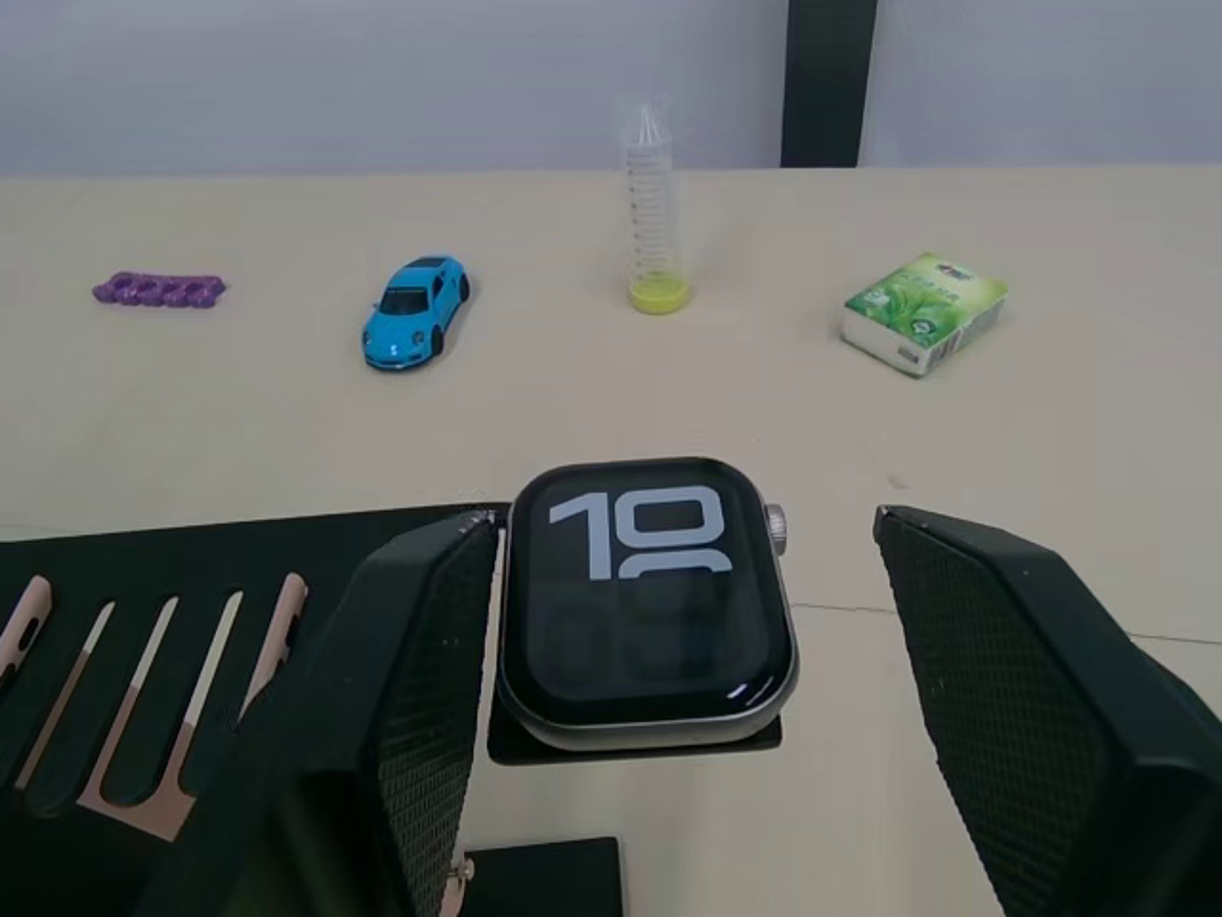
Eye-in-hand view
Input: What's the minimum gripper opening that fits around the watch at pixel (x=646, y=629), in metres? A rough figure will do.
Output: 0.04 m
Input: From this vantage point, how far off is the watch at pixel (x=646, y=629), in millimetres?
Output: 94 mm
